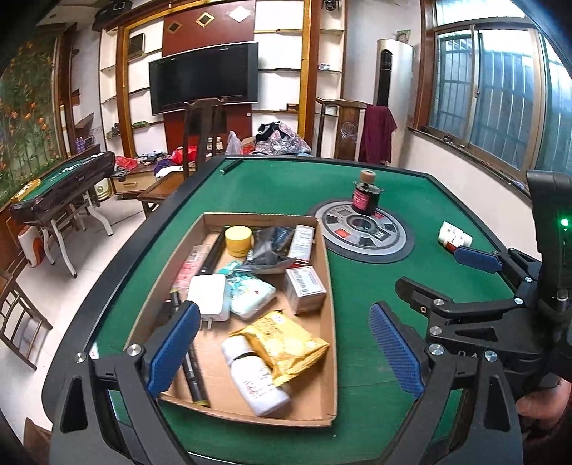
Which is further into the scene, the point at (176,333) or the box @ (324,250)? The box @ (324,250), by depth.
Which of the two, the point at (132,169) or the point at (179,388), is further from the camera? That would be the point at (132,169).
